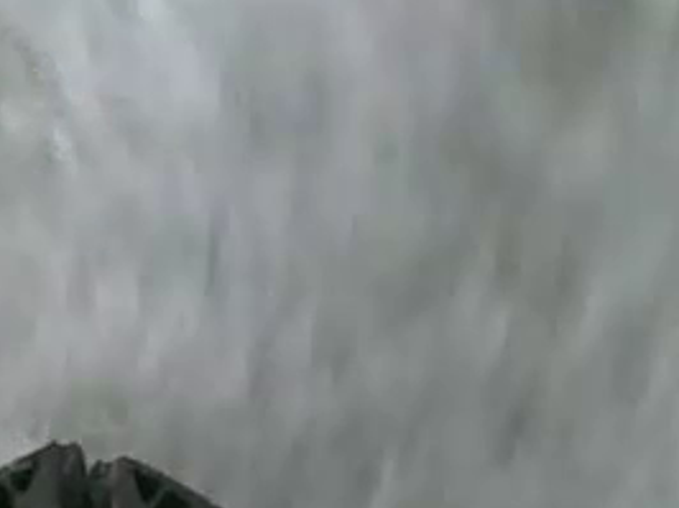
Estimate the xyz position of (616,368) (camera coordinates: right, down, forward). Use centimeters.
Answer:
(3.5, 1.5, 15.5)

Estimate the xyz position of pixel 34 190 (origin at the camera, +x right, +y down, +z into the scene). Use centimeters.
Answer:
(-3.7, -0.8, 13.8)

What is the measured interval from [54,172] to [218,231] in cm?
2.2

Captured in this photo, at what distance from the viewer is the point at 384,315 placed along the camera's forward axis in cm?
14.8

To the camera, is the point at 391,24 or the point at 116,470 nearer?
the point at 116,470

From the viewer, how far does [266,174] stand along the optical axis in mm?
146

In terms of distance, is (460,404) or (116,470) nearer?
(116,470)

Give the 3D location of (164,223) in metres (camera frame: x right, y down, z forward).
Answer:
(-0.022, -0.004, 0.141)

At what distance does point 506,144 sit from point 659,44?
0.03 metres

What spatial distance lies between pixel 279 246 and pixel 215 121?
1.8 cm

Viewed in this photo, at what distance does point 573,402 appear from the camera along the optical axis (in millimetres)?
153

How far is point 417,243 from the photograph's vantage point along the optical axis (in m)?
0.15

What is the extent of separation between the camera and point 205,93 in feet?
0.47

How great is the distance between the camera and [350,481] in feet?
0.47

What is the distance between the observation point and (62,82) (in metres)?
0.14

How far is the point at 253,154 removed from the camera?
0.15 m

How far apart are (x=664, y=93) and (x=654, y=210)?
1.6 cm

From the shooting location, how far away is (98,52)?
0.465ft

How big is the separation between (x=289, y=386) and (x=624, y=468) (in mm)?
45

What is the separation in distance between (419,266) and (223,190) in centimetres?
2.7

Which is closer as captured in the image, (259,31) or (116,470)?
(116,470)
